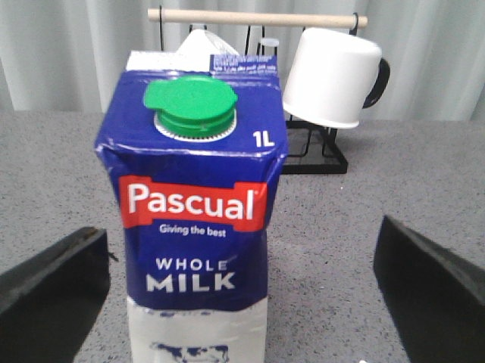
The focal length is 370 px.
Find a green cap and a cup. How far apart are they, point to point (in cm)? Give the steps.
Green cap: pixel (192, 105), depth ≈ 14.0 cm
Cup: pixel (339, 73), depth ≈ 37.3 cm
Difference in the image plane ≈ 13.4 cm
Depth difference = 37.3 - 14.0 = 23.3 cm
Distance = sqrt(difference in the image plane^2 + depth difference^2) = sqrt(13.4^2 + 23.3^2) = 26.9 cm
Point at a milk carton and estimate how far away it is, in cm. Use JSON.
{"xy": [191, 143], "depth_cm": 13.7}
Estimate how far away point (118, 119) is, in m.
0.145
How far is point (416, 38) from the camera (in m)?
0.577
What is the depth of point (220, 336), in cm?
18.0
